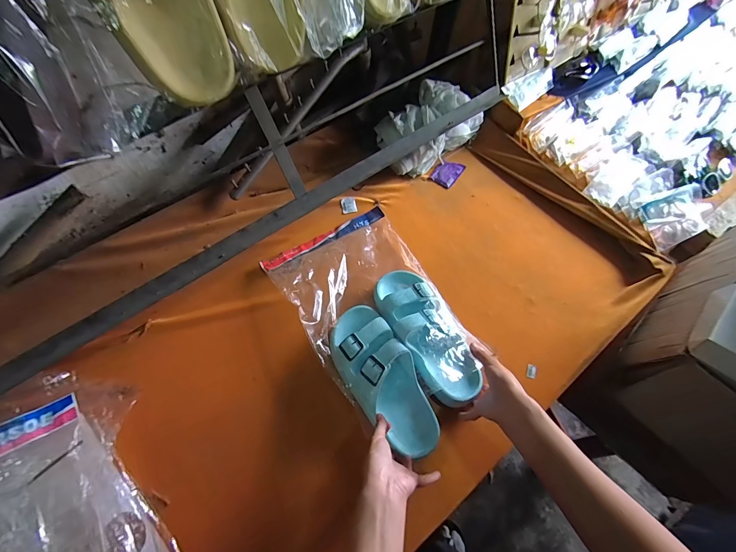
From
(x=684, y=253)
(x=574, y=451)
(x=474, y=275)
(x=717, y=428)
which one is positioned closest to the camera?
(x=574, y=451)

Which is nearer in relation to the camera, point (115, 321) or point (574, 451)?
point (574, 451)

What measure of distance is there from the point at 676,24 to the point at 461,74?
65.0 cm

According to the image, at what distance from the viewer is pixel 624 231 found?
0.68 metres

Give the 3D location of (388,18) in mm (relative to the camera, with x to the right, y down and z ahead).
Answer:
(23, -291, 380)

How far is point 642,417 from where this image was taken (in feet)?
1.71

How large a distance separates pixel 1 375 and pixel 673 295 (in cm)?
101.6

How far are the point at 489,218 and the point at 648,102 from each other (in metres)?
0.59

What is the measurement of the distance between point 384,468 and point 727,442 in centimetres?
47.1

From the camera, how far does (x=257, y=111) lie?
49.9 cm

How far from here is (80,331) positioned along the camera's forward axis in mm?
473

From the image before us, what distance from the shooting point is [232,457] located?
50.6cm

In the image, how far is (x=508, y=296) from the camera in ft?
2.11

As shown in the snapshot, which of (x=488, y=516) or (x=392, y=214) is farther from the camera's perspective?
(x=488, y=516)

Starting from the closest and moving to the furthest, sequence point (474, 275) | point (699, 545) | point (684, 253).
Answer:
point (474, 275), point (699, 545), point (684, 253)

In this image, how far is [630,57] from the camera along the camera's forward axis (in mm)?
872

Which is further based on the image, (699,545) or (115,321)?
(699,545)

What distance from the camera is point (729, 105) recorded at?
85.3cm

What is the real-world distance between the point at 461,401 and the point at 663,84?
1.02 metres

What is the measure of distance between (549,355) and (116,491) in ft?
2.20

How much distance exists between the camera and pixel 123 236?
63.5cm

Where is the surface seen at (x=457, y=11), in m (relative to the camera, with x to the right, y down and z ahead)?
(0.190, -0.561, 0.715)

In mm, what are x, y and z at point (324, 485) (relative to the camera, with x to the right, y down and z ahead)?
(-64, 310, 497)
